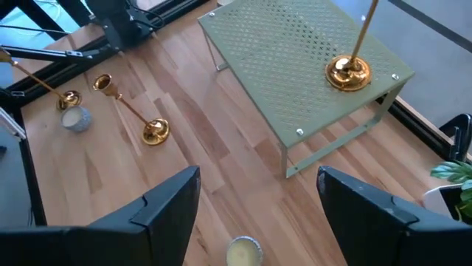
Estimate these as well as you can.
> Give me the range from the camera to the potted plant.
Looking through the camera, the potted plant is about 35 cm away.
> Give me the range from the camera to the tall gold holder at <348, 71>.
Looking through the camera, the tall gold holder at <348, 71> is about 36 cm away.
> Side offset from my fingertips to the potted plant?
To be in line with the potted plant, the fingertips should slide 30 cm right.
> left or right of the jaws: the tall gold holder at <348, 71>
Compared with the jaws, the tall gold holder at <348, 71> is off to the right.
